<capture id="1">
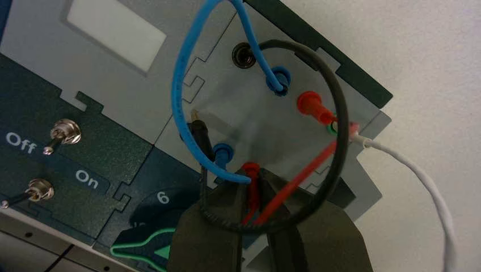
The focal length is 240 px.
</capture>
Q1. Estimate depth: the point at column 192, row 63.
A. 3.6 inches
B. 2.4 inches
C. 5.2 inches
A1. C

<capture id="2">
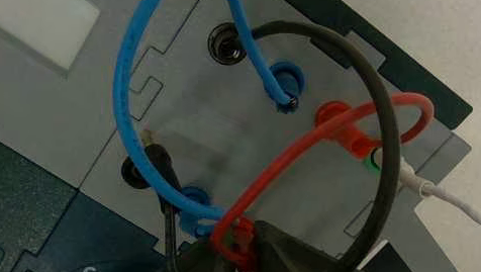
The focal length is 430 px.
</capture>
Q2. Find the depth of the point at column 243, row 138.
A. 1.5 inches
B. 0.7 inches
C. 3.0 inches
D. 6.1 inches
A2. D

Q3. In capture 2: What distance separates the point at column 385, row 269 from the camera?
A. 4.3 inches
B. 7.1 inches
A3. B

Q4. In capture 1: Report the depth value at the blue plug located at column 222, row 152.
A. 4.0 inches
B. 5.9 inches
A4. B

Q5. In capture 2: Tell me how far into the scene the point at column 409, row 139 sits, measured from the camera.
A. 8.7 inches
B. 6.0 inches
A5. B

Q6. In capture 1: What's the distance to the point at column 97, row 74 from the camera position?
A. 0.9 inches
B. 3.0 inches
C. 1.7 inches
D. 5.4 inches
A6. D

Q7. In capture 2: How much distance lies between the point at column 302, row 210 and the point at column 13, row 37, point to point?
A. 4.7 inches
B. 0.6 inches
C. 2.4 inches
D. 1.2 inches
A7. A

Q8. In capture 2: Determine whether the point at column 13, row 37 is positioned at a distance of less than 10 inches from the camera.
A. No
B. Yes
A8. B

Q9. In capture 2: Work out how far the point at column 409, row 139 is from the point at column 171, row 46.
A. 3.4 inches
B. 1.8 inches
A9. A

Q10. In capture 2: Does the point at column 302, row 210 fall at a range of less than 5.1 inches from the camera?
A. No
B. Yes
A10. A

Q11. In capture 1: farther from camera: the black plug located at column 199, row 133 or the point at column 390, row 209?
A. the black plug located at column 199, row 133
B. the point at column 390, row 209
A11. B

